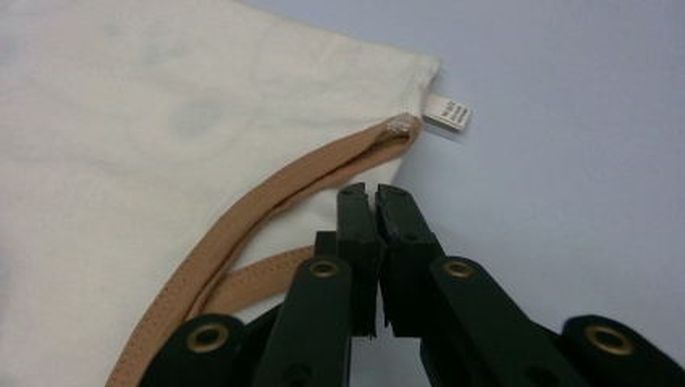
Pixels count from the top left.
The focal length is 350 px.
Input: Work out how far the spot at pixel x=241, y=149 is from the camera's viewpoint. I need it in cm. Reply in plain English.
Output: Relative to the camera, the spot at pixel x=241, y=149 sits at a depth of 16.0 centimetres.
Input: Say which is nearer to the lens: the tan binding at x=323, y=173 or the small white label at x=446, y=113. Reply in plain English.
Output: From the camera's viewpoint, the closer of the tan binding at x=323, y=173 and the small white label at x=446, y=113 is the tan binding.
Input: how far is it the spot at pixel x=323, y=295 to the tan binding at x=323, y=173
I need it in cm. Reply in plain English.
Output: The Euclidean distance from the spot at pixel x=323, y=295 to the tan binding at x=323, y=173 measures 7.1 centimetres.
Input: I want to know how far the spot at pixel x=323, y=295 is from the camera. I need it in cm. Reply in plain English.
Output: The z-distance from the camera to the spot at pixel x=323, y=295 is 6.4 centimetres.
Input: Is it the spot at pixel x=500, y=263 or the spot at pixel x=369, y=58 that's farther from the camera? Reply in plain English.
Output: Seen from the camera, of the spot at pixel x=500, y=263 and the spot at pixel x=369, y=58 the further one is the spot at pixel x=369, y=58.
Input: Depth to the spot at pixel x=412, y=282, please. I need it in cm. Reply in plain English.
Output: Measured from the camera, the spot at pixel x=412, y=282 is 7.6 centimetres away.
